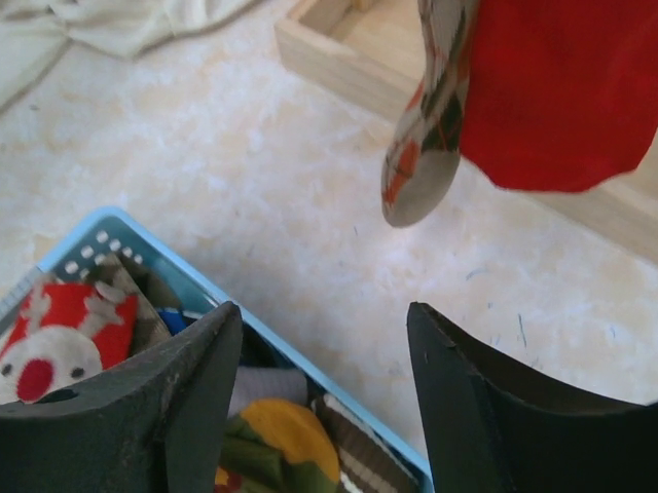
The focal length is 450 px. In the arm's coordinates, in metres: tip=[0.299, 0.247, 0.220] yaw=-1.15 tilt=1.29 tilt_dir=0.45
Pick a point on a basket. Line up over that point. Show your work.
Basket: at (106, 233)
Spot straight below the gripper: (358, 387)
Offset right in the picture ≈ -0.175 m
Offset up in the picture ≈ 0.098 m
Picture right, in the arm's axes = (cos(yaw), sin(yaw)) = (cos(-1.15), sin(-1.15)) = (0.408, -0.913)
Picture up, in the arm's axes = (-sin(yaw), cos(yaw)) = (0.913, 0.408)
Move = offset right × picture right + offset up × picture up = -0.175 × (0.408, -0.913) + 0.098 × (0.913, 0.408) = (0.018, 0.200) m
Target = tip + move = (0.299, 0.247) + (0.018, 0.200) = (0.317, 0.447) m
Distance to move = √(0.018² + 0.200²) = 0.201 m
Lined up to begin with (within 0.02 m)? 0.201 ≥ 0.02, so no
